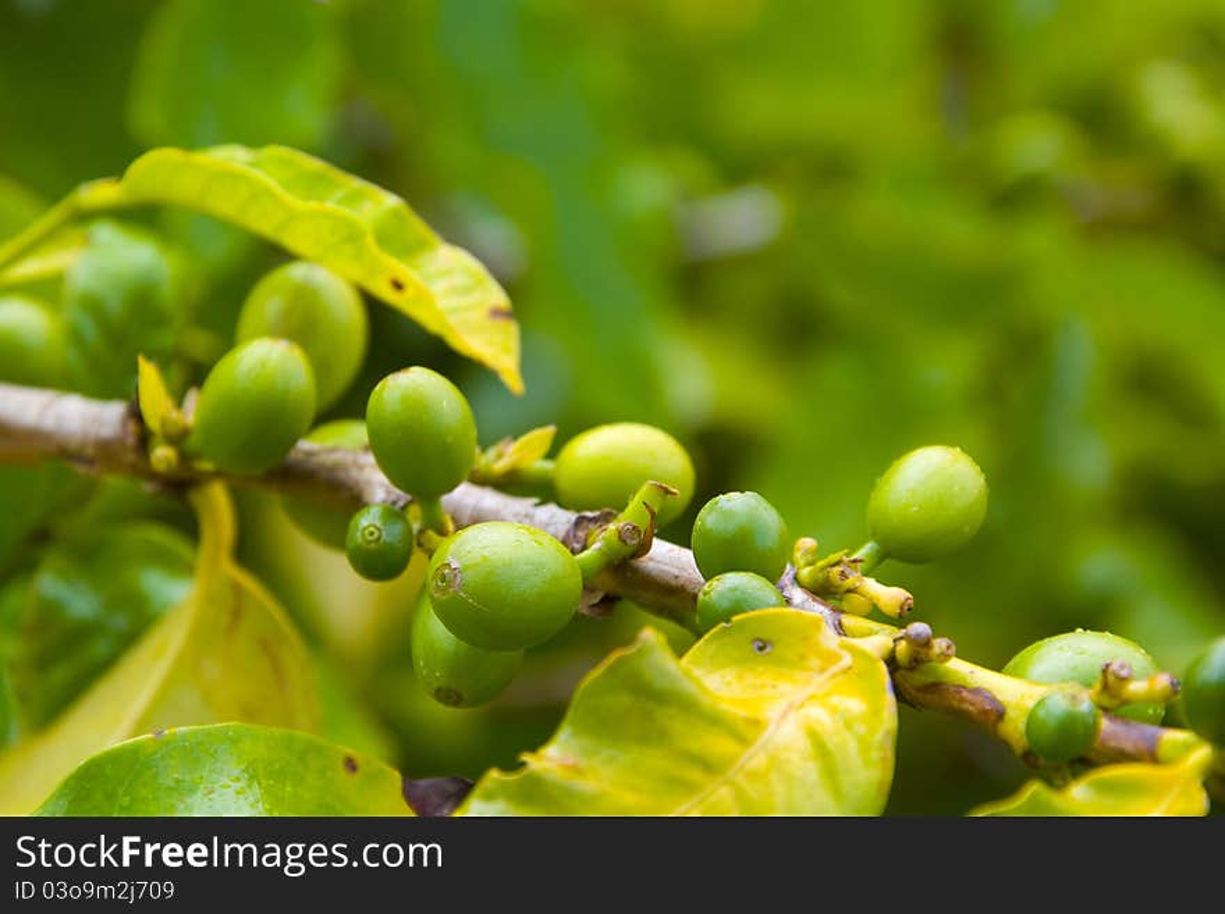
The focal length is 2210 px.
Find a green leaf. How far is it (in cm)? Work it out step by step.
Position in the image: (716, 731)
Edges: (478, 785), (891, 701)
Size in the image = sqrt((891 - 478)^2 + (785 - 701)^2) = 421 px
Real size ≈ 3.8 cm
Depth = focal length * real size / size in the image = 2210 * 3.8 / 421 = 19.9 cm
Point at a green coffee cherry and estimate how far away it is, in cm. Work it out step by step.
Position in the image: (1086, 665)
Edges: (1023, 650), (1164, 706)
Size in the image = sqrt((1164 - 1023)^2 + (706 - 650)^2) = 152 px
Real size ≈ 1.4 cm
Depth = focal length * real size / size in the image = 2210 * 1.4 / 152 = 20.4 cm
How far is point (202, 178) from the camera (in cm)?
25.7
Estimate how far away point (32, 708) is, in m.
0.289
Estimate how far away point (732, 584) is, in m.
0.209
